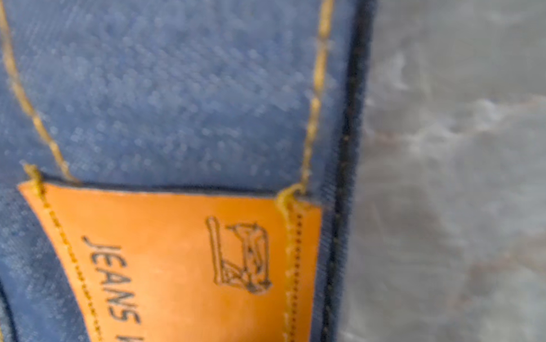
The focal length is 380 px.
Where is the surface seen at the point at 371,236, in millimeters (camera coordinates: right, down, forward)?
(21, 13, 82)

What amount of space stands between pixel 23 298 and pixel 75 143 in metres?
0.046

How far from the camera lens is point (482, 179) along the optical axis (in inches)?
2.98

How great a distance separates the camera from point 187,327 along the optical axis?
0.283 ft

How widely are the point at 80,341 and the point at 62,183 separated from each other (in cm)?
4.3

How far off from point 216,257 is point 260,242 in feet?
0.034

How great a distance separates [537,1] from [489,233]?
0.126ft

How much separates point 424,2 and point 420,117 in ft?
0.062

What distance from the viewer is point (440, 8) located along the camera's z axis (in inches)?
2.86

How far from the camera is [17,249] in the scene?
83mm

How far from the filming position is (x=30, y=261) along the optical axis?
0.276 ft

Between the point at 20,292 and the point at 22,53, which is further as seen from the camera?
the point at 20,292

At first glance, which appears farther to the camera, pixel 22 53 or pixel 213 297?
pixel 213 297

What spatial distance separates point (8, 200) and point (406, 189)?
84 mm

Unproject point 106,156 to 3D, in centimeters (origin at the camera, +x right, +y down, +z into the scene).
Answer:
(-3.3, -0.3, 7.2)

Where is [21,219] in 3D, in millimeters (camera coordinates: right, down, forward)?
(-56, 10, 80)

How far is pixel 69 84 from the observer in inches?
2.56

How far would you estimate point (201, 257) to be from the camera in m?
0.082

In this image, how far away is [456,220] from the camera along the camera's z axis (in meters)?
0.078

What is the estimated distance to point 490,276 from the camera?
0.256 feet
